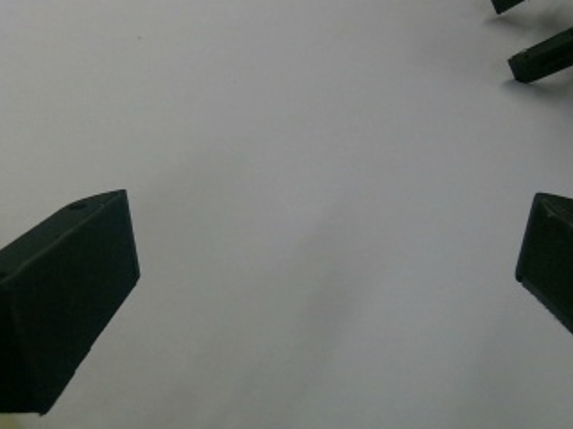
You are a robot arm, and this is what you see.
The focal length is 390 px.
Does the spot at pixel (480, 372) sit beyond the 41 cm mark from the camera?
nope
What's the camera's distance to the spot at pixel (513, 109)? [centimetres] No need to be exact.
Its depth is about 26 cm.
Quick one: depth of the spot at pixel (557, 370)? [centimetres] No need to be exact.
I'd estimate 17 cm.
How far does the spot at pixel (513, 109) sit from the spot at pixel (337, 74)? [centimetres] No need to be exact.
roughly 12 cm
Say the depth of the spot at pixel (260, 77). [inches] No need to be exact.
Somewhere near 11 in.
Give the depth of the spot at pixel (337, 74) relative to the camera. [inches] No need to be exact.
It's roughly 11 in from the lens.
